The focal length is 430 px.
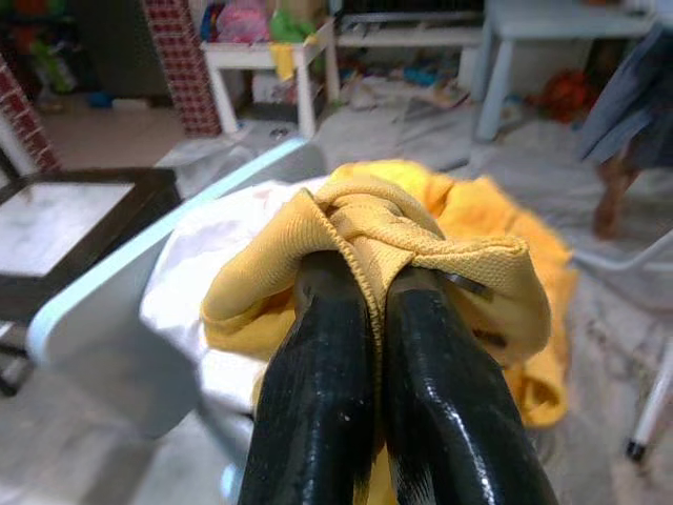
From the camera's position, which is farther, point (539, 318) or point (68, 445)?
point (68, 445)

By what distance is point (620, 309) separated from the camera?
3.592 feet

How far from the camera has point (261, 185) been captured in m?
0.468

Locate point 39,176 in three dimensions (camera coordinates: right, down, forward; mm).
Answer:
(-685, -182, 961)

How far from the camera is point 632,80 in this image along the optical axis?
93.8cm

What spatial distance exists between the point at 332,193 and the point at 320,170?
0.486m

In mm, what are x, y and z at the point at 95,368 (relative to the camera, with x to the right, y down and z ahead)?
(-215, 99, 371)

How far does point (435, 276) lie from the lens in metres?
0.079

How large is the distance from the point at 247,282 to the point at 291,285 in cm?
1.2

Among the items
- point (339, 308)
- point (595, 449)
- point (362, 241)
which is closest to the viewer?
point (339, 308)

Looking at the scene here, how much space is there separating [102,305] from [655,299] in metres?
1.279

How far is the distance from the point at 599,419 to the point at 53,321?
101.2cm

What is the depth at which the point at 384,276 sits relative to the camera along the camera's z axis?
77 millimetres

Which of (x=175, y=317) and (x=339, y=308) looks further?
(x=175, y=317)

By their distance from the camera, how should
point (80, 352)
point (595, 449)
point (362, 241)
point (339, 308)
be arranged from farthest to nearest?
point (595, 449), point (80, 352), point (362, 241), point (339, 308)

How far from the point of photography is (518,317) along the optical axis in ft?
0.305

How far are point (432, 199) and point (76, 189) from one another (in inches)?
32.59

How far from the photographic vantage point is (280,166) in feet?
1.682

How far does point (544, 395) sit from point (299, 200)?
10.73 inches

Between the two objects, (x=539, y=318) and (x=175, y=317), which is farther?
(x=175, y=317)

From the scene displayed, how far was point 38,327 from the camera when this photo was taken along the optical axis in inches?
13.63

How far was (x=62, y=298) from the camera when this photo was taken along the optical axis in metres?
0.360

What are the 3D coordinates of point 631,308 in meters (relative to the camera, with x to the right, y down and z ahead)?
(0.754, 0.137, 1.095)
